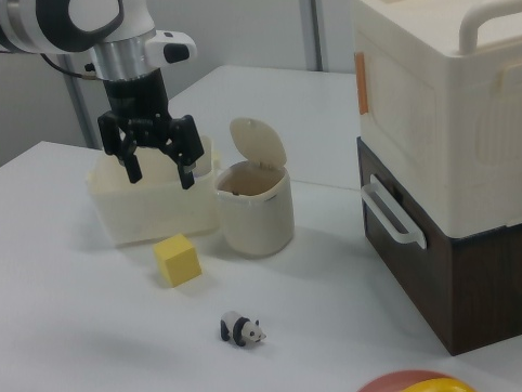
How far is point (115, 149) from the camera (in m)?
0.928
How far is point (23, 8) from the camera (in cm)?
68.6
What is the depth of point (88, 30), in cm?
71.1
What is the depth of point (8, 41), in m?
0.731
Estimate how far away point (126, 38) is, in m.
0.787
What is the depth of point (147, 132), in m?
0.866
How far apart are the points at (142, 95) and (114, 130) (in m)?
0.105
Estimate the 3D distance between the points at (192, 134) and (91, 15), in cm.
20.7
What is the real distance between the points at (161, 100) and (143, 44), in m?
0.078
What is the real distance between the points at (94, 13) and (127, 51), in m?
0.082
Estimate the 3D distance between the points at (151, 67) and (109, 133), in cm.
13.9
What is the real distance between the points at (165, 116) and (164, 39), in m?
0.101
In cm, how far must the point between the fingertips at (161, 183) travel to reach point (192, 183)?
5.6
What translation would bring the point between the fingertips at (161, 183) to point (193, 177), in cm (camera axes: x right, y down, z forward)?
4.9, -0.7, -2.8
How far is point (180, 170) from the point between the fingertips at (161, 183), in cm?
5.7
